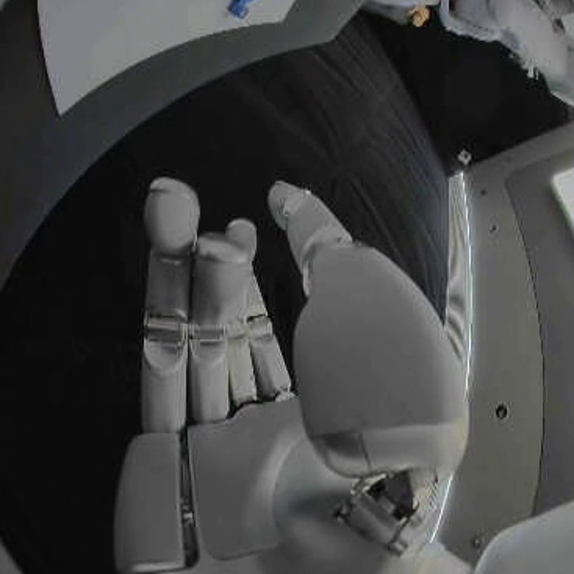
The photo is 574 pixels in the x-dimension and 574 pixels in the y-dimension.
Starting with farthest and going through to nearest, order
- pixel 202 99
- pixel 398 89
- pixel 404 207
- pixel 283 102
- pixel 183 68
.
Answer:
1. pixel 398 89
2. pixel 404 207
3. pixel 283 102
4. pixel 202 99
5. pixel 183 68

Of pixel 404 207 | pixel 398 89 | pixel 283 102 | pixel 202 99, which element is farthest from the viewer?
pixel 398 89

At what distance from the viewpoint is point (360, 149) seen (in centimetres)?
102.3

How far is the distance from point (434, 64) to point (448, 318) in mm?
2427

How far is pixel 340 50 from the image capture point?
1.114 meters

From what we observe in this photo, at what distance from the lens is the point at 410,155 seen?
4.856 ft

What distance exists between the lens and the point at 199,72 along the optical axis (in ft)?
0.833

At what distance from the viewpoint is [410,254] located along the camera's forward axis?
1185 mm

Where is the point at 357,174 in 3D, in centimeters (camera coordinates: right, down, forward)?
(35.3, -45.4, 96.7)

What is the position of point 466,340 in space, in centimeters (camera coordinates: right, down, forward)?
(132.0, 33.0, 119.6)

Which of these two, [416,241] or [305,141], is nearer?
[305,141]

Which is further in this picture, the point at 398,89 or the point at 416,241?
the point at 398,89

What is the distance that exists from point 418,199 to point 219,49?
1.657 metres

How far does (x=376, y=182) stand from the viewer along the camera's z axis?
3.479 ft

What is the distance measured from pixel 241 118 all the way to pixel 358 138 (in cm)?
72.2

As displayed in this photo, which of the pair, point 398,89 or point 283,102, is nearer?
point 283,102

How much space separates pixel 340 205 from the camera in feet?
2.807

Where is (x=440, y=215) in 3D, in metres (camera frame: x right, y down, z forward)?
(1.542, -0.571, 1.736)

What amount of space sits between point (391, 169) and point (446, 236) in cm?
110.7

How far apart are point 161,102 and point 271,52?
0.289m

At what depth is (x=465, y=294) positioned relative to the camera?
53.80 inches

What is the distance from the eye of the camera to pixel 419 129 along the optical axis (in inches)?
73.92

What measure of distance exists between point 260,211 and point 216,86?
0.406 m
